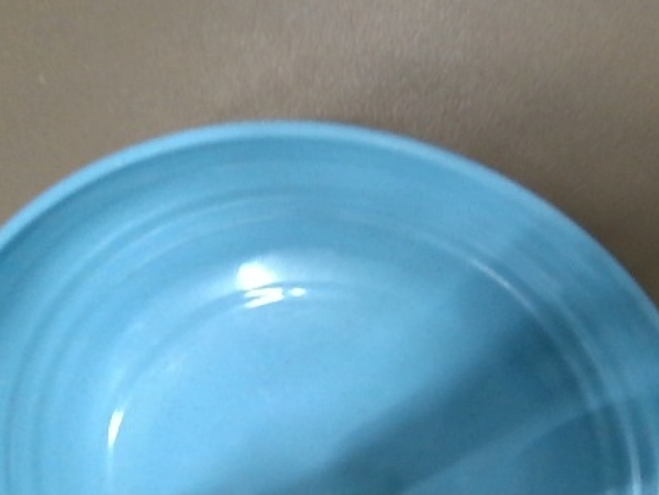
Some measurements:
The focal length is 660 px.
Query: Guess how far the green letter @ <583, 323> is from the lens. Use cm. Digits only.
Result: not in frame
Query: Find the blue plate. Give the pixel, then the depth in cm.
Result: <261, 292>, 16.1 centimeters
